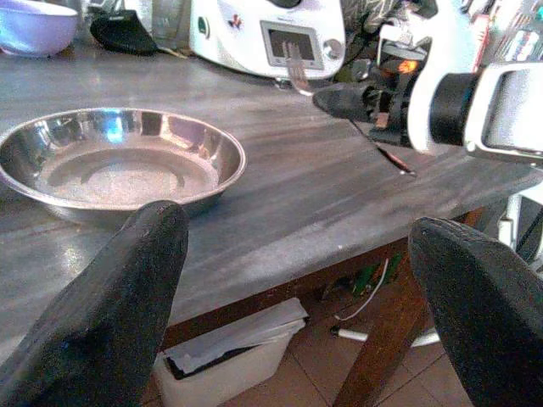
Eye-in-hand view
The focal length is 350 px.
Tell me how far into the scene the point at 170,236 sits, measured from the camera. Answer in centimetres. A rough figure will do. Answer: Somewhere near 9 cm.
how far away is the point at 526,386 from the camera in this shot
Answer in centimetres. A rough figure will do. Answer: Roughly 6 cm.
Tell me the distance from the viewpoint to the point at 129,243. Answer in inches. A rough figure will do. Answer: That's 3 in.
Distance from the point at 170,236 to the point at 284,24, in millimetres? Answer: My estimate is 625 mm.
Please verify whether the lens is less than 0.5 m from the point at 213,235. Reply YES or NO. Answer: YES.
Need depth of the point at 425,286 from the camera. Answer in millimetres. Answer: Around 92 mm.
